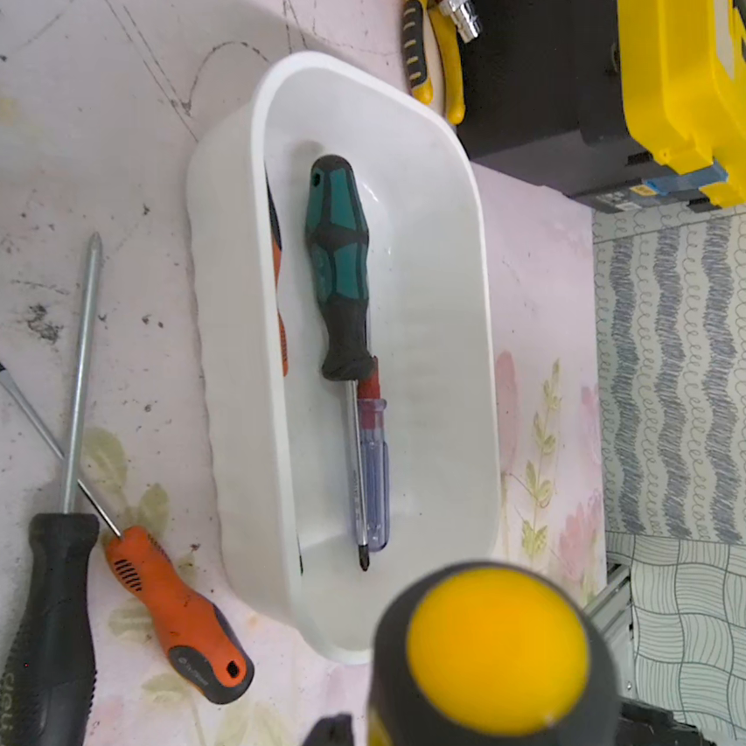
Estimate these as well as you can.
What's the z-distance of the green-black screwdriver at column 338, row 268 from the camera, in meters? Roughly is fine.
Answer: 0.30 m
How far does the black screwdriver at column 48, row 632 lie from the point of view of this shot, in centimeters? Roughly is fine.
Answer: 20 cm
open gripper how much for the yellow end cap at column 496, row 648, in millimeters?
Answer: 19 mm
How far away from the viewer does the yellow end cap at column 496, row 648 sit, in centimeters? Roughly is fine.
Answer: 6 cm
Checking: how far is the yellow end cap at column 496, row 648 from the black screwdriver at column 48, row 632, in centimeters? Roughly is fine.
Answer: 20 cm
